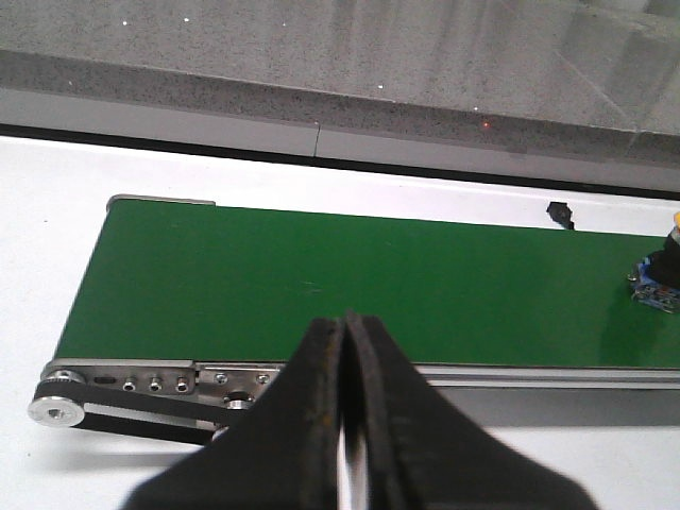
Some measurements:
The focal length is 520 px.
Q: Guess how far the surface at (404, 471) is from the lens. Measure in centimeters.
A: 6.2 centimeters
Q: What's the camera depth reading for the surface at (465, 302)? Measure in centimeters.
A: 38.2 centimeters
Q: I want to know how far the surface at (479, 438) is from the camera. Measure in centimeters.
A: 6.9 centimeters
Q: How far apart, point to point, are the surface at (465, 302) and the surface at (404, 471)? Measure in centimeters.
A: 33.2 centimeters
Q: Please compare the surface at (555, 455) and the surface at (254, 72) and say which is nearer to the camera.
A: The surface at (555, 455)
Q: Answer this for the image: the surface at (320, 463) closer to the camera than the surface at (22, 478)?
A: Yes
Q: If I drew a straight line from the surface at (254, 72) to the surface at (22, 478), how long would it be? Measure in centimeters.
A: 41.7 centimeters
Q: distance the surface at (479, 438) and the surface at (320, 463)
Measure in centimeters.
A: 2.1 centimeters
